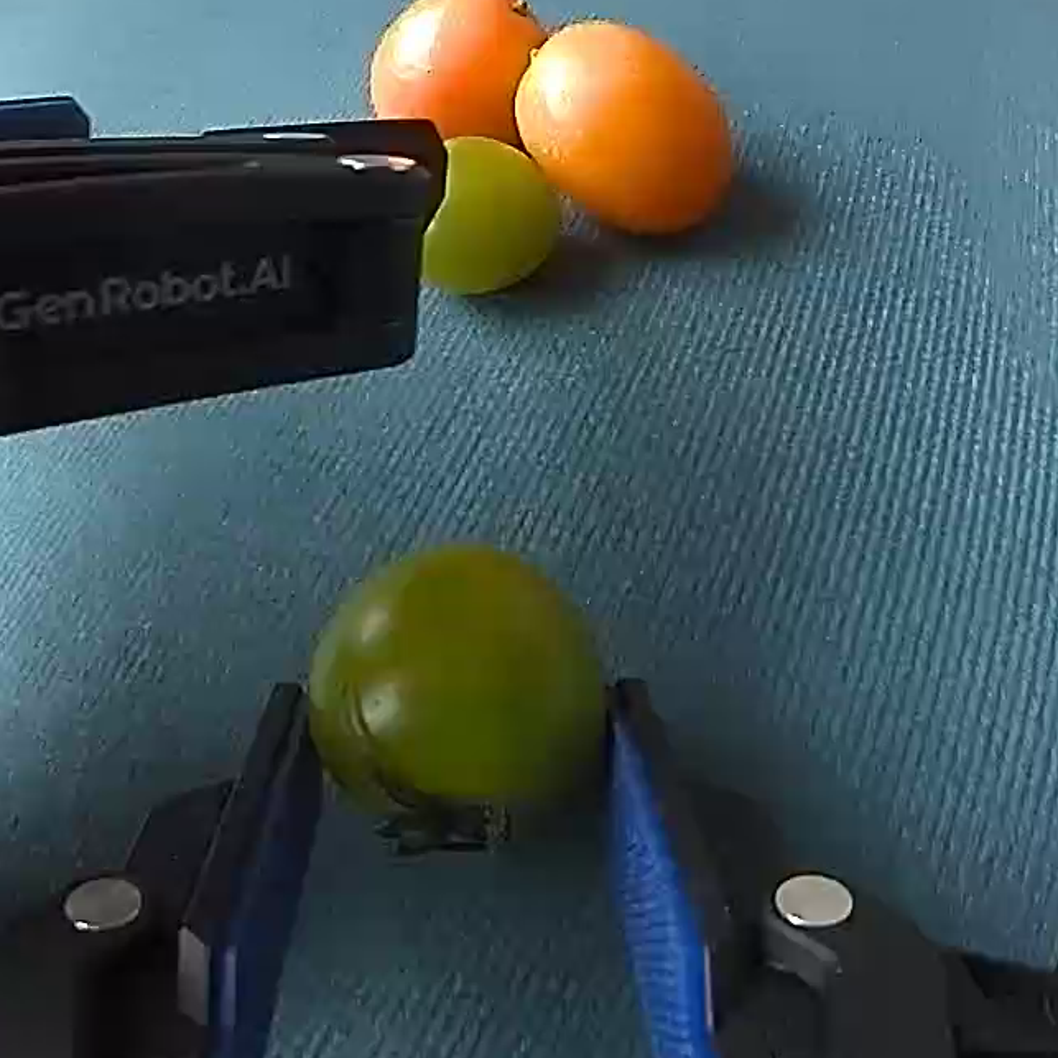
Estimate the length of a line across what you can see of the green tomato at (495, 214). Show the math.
Physical size ≈ 2.8 cm
Endpoints: (476, 293), (513, 146)
Size in pixels = √((513 - 476)² + (293 - 146)²) = 152 px
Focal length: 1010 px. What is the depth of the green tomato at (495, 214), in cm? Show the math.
Distance = focal length · physical size / size in pixels = 1010 · 2.8 / 152 = 18.6 cm
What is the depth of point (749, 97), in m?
0.216
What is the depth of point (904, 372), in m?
0.160
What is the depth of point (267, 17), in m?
0.287
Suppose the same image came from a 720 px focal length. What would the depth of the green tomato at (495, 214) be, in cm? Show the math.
Distance = focal length · physical size / size in pixels = 720 · 2.8 / 152 = 13.3 cm
